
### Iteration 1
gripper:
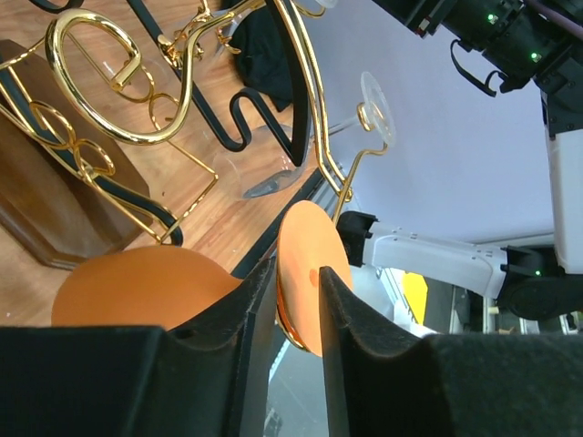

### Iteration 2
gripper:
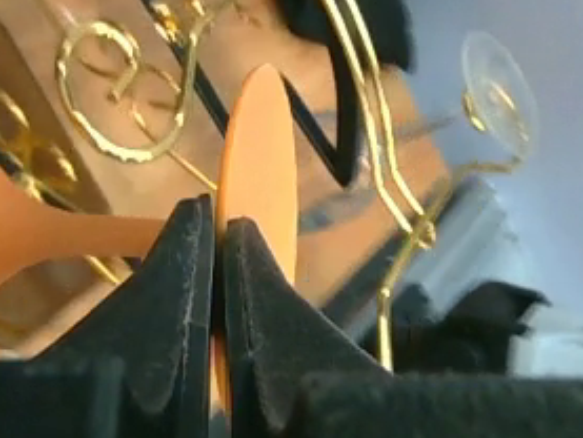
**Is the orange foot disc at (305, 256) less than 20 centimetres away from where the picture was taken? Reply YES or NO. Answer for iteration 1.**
YES

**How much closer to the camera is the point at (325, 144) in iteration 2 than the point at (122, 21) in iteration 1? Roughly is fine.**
7 centimetres

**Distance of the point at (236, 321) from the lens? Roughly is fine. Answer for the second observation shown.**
9 centimetres

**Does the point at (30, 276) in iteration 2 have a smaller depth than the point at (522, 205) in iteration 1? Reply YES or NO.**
YES

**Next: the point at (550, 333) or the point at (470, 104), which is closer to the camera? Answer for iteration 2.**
the point at (470, 104)

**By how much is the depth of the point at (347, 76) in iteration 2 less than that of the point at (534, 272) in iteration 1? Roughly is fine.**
11 centimetres

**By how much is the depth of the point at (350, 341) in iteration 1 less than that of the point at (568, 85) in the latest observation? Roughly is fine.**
80 centimetres

